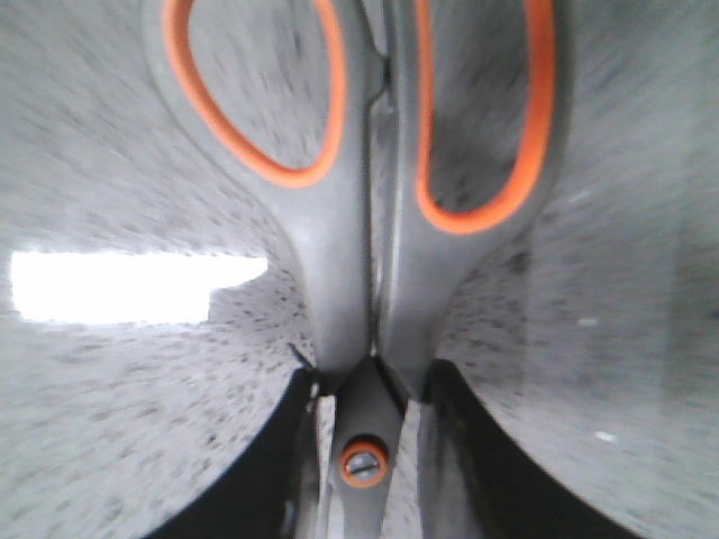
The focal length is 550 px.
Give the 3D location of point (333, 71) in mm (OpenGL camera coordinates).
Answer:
(-6, 35, -103)

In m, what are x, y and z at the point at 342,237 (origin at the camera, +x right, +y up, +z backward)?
(-0.004, 0.004, -0.104)

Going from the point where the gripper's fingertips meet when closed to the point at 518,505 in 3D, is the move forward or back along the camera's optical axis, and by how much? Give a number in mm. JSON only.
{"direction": "back", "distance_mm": 49}

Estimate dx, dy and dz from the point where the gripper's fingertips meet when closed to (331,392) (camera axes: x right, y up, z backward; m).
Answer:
(-0.007, 0.005, 0.007)

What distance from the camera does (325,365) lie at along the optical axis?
109mm

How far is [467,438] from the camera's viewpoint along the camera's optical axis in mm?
85

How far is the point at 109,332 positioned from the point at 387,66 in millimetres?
129

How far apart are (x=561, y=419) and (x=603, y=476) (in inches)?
1.02

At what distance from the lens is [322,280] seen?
0.347 ft

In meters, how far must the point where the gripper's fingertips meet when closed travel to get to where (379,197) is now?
0.045

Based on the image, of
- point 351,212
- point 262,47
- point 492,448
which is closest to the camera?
point 492,448

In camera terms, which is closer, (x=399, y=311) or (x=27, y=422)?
(x=399, y=311)

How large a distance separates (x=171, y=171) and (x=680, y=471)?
19.6 centimetres

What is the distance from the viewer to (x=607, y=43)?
0.549ft

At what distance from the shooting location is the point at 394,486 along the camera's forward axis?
0.618ft

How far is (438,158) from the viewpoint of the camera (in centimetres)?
17.1

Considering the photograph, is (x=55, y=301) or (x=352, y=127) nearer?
(x=352, y=127)

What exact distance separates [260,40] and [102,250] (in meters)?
0.081

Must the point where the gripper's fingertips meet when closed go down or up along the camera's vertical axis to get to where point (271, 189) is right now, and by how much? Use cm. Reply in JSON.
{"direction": "up", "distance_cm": 4.4}

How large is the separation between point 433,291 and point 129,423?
0.417 ft

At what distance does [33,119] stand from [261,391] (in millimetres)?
109

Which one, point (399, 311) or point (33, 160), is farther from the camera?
point (33, 160)

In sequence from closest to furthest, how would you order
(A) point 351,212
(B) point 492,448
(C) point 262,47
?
(B) point 492,448 < (A) point 351,212 < (C) point 262,47

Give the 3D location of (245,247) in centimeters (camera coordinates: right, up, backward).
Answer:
(-3.7, 0.3, -17.4)

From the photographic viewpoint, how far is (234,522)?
6.5 cm

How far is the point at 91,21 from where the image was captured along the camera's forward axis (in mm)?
162

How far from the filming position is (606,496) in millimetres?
190
